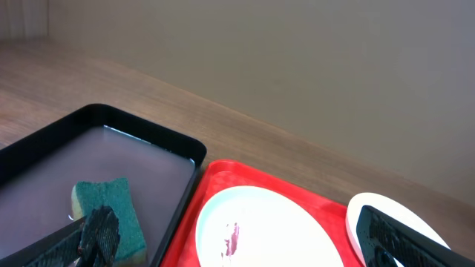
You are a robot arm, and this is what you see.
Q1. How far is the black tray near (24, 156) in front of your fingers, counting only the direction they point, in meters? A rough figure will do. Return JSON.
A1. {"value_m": 0.15}

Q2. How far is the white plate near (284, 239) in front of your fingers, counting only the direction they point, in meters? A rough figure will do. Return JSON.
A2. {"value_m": 0.15}

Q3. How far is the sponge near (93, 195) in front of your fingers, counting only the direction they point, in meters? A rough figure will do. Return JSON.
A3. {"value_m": 0.11}

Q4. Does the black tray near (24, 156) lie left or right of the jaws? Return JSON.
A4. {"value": "left"}

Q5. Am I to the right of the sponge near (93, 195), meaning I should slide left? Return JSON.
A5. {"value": true}

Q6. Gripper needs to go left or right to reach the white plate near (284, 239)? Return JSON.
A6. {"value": "right"}

